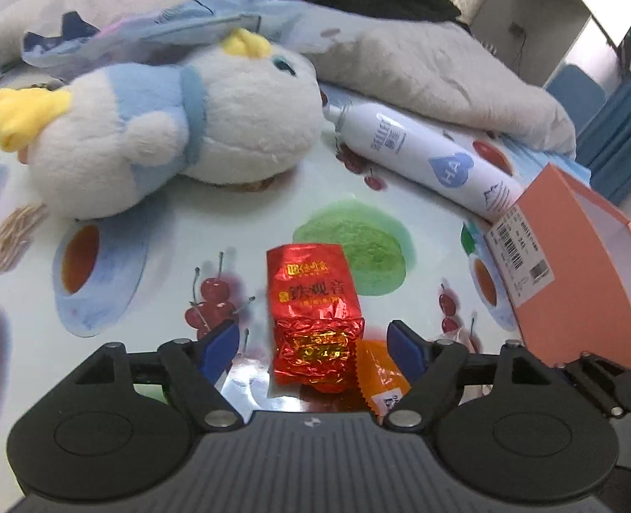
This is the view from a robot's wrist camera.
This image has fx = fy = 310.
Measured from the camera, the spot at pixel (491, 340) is 23.3 centimeters away.
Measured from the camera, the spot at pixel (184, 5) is 16.8 centimeters away.
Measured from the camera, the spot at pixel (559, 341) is 20.3 centimeters away.
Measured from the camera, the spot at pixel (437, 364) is 8.5 centimeters away.
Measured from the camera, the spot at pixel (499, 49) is 147.5 centimeters away.
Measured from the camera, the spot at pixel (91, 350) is 13.7 centimeters away.
